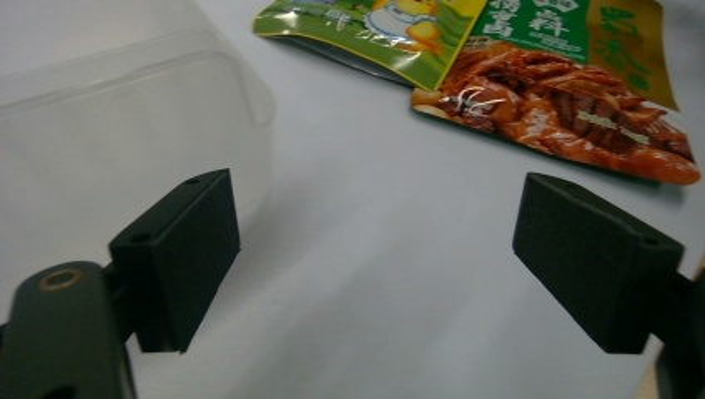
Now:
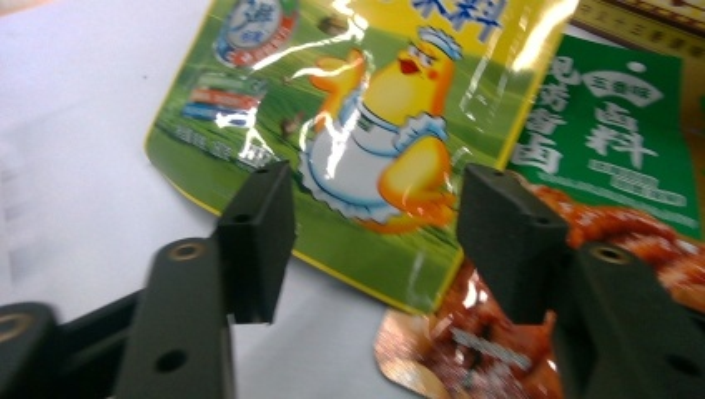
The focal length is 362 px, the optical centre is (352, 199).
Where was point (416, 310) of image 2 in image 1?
[430, 87]
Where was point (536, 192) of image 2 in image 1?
[497, 43]
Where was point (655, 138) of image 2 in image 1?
[570, 24]
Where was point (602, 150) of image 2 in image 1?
[538, 28]
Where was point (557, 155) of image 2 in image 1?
[511, 29]
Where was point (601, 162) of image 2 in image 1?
[536, 32]
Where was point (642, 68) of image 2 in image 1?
out of view
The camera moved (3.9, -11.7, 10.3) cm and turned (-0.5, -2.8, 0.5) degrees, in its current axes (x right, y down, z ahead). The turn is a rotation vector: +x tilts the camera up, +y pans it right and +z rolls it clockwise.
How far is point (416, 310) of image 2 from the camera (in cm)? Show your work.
Same point in image 1: (430, 87)
Lens distortion: small
With the camera's turn undone = (430, 87) rotated by (0.5, 2.8, -0.5) degrees = (448, 81)
Shift in y = 81 - 310 = -229 px
Pixels from centre = 81 - 199 = -118 px
Depth = (focal length * move down - pixels from centre * move ahead) / shift = (362 * (-11.7) - (-118) * 10.3) / (-229) = (-4235.4 - (-1215.4)) / (-229) = -3020 / (-229) = 13.2 cm
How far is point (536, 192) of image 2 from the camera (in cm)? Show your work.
Same point in image 1: (497, 43)
Lens distortion: small
With the camera's turn undone = (497, 43) rotated by (0.5, 2.8, -0.5) degrees = (517, 35)
Shift in y = 35 - 192 = -157 px
Pixels from centre = 35 - 199 = -164 px
Depth = (focal length * move down - pixels from centre * move ahead) / shift = (362 * (-11.7) - (-164) * 10.3) / (-157) = (-4235.4 - (-1689.2)) / (-157) = -2546.2 / (-157) = 16.2 cm
